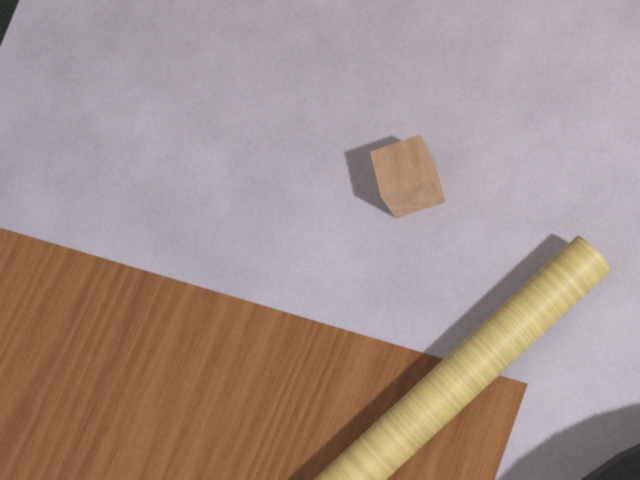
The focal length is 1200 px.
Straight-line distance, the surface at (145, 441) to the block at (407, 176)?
The distance of the surface at (145, 441) from the block at (407, 176) is about 21.0 cm.
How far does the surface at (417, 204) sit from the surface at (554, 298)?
A straight line from the surface at (554, 298) to the surface at (417, 204) would be 10.4 cm long.
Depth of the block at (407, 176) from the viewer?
The estimated depth of the block at (407, 176) from the camera is 65.5 cm.
